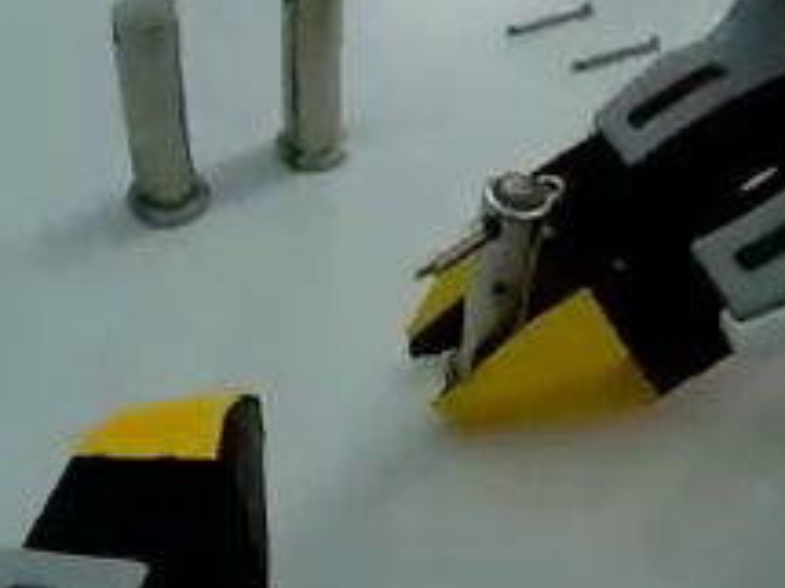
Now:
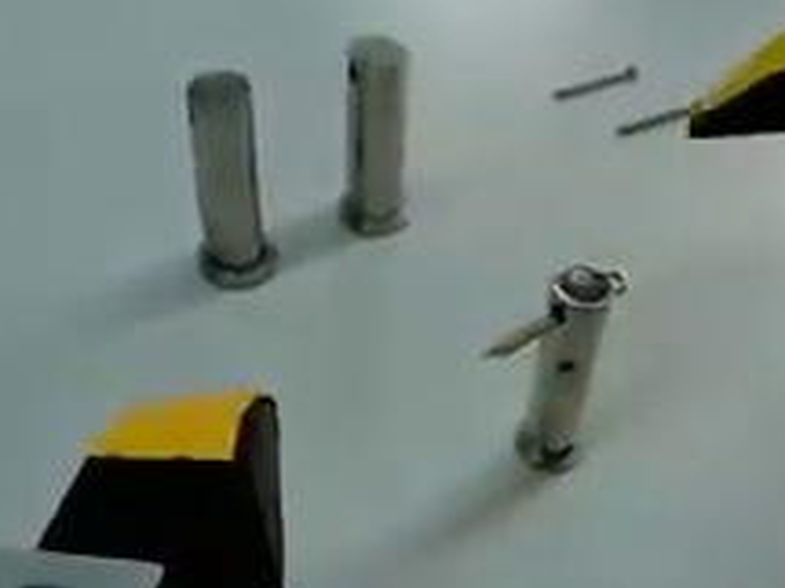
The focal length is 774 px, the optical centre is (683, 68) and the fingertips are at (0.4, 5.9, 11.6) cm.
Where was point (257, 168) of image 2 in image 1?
[185, 102]
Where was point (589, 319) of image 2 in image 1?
[525, 231]
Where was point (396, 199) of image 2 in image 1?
[333, 132]
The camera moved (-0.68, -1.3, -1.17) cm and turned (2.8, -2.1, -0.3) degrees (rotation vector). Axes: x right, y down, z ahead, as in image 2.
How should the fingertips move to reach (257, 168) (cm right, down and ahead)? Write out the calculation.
Match in image 1: (185, 102)
Lens distortion: too large to triangulate
Depth ≈ 20.3 cm
Right of the camera ≈ -12.6 cm
Down from the camera ≈ 3.0 cm
From the fingertips = (right, down, depth) - fingertips = (-12.6, 3.0, 20.3) - (0.4, 5.9, 11.6) = (-13.0, -2.9, 8.7) cm
Is that point where the fingertips would close? no
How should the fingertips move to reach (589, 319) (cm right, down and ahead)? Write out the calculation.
Match in image 1: (525, 231)
Lens distortion: too large to triangulate
Depth ≈ 16.0 cm
Right of the camera ≈ -2.0 cm
Down from the camera ≈ 5.4 cm
From the fingertips = (right, down, depth) - fingertips = (-2.0, 5.4, 16.0) - (0.4, 5.9, 11.6) = (-2.4, -0.5, 4.4) cm
Is that point where the fingertips would close? no
